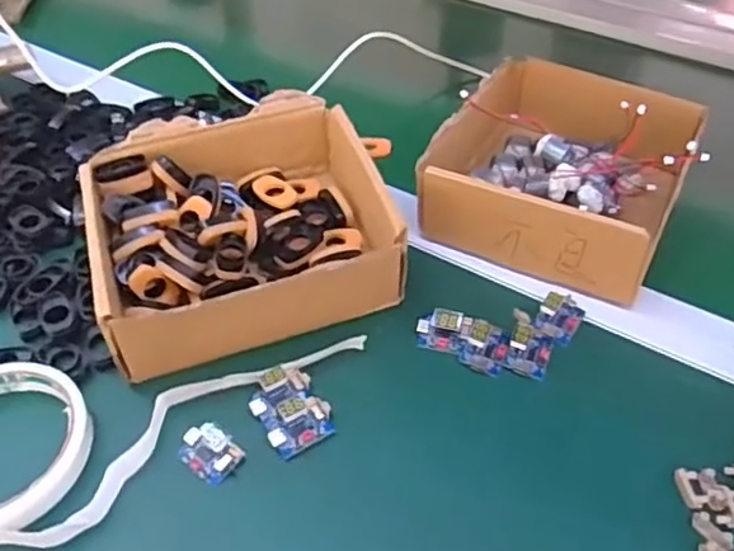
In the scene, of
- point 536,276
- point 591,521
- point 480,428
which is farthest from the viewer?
point 536,276

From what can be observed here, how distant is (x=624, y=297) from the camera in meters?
0.42

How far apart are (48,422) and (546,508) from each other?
0.856ft

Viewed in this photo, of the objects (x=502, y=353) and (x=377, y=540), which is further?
(x=502, y=353)

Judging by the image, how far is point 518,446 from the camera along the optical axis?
0.38 meters

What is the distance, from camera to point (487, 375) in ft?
1.33

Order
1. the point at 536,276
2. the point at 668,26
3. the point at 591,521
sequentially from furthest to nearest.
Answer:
the point at 668,26, the point at 536,276, the point at 591,521

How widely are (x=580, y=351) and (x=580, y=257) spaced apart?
5.3 cm

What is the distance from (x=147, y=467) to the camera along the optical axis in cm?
37.7

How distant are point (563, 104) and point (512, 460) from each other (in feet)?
0.92

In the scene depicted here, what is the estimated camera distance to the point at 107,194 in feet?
1.50

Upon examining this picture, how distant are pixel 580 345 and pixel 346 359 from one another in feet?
0.43

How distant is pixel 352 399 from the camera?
0.40m

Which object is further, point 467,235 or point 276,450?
point 467,235

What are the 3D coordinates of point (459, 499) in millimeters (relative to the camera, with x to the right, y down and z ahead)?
(45, 108, 366)

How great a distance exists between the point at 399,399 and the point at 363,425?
0.02m

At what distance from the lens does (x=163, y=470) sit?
0.38 m

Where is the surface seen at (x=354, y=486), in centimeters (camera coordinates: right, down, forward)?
(-0.6, 10.4, 37.4)

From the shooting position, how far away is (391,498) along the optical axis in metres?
0.37

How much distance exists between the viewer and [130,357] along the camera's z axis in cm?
39.6

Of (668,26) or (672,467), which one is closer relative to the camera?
(672,467)

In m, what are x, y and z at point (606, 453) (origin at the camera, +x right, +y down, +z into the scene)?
(0.119, 0.088, 0.372)

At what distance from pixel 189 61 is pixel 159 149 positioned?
0.15 m
